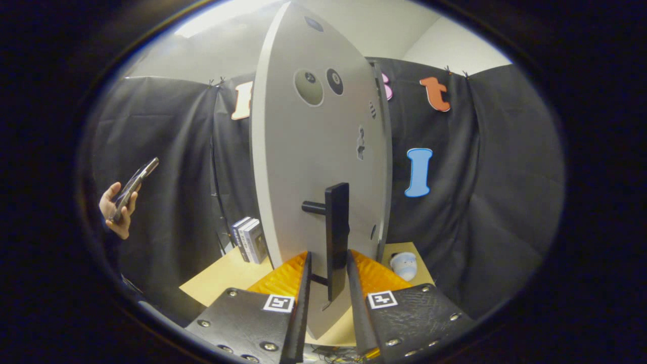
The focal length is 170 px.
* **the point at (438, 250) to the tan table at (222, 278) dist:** 1.214 meters
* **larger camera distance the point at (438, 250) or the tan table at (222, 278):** the point at (438, 250)
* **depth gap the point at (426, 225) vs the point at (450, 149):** 0.140 meters
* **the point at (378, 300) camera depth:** 0.063 meters
